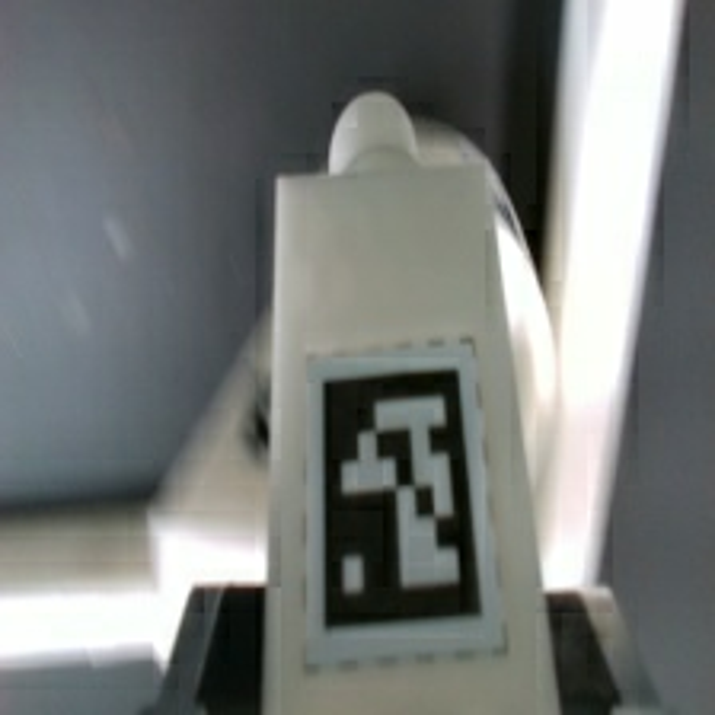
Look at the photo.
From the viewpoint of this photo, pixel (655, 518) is 23.9 centimetres away.
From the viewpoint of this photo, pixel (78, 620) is 22.4 centimetres away.
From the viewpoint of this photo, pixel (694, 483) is 23.2 centimetres away.
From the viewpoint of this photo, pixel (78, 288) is 20.2 centimetres away.
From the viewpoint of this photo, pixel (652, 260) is 19.7 centimetres away.
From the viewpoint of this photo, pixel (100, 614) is 22.2 centimetres away.
